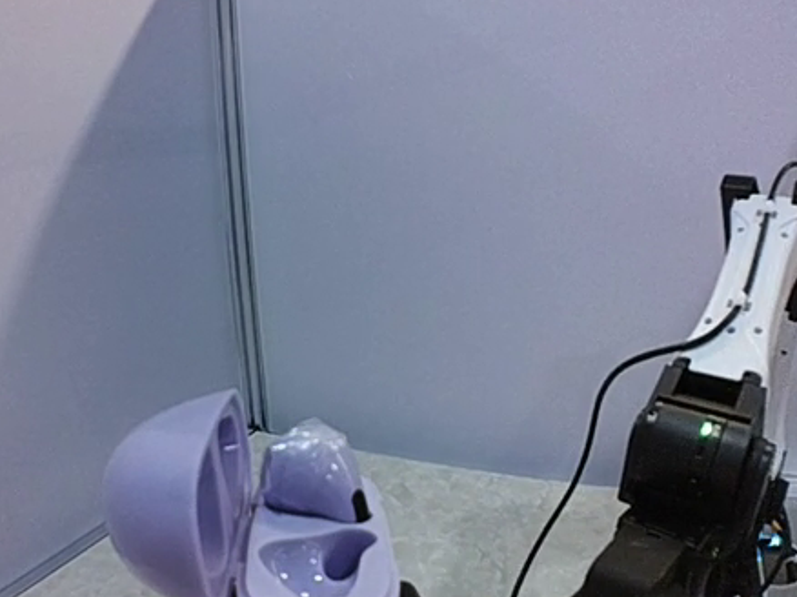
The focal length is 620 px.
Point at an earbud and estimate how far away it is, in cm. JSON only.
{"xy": [310, 477], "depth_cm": 8.8}
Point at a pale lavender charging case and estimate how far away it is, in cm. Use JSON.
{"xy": [317, 583], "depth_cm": 7.2}
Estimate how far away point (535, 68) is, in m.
0.758
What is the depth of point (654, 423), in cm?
29.8
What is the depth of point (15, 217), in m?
0.654
